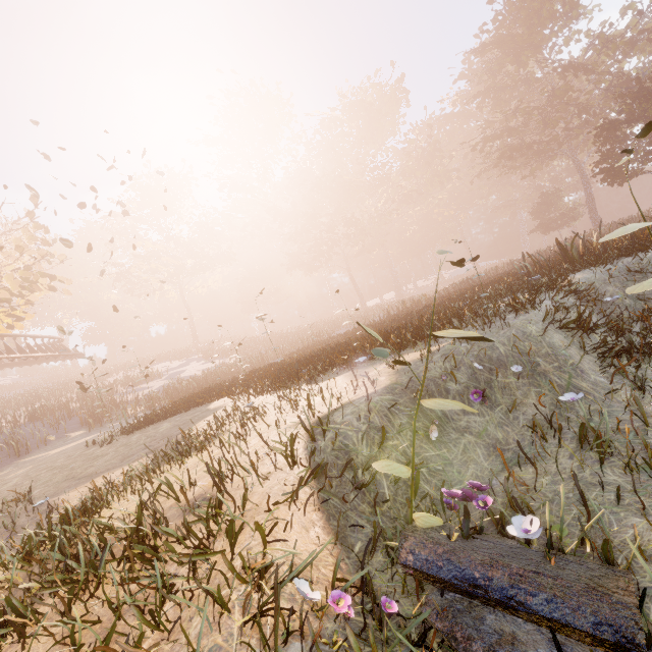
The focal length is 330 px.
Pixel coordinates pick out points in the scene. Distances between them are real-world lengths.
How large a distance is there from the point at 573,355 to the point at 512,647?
13.3 feet

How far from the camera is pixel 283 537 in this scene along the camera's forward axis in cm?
250

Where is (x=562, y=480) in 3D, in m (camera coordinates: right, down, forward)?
(2.07, 1.35, 2.85)

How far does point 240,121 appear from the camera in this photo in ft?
170

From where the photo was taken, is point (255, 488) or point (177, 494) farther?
point (177, 494)

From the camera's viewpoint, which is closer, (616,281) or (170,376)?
(616,281)

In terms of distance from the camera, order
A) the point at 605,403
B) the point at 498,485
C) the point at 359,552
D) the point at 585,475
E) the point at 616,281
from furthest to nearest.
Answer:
the point at 616,281 > the point at 605,403 > the point at 498,485 > the point at 585,475 > the point at 359,552

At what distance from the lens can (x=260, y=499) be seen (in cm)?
285

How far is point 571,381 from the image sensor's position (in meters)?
4.08

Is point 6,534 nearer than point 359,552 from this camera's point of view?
No

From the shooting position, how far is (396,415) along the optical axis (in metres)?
3.99

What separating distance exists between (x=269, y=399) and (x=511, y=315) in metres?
5.34

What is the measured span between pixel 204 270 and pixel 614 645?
5049 cm

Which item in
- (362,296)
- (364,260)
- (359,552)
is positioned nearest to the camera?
(359,552)

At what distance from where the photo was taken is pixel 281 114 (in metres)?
54.8

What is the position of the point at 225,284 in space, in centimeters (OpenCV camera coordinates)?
(-2312, -951, 7512)

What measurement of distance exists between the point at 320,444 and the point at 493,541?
169cm

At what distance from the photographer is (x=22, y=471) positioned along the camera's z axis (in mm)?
12094

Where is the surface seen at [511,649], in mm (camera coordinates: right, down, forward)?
(804, 1399, 1410)

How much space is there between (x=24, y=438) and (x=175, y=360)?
23.3 metres

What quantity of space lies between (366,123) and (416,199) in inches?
555

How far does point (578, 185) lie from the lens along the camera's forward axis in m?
53.2

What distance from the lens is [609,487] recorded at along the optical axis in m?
2.62
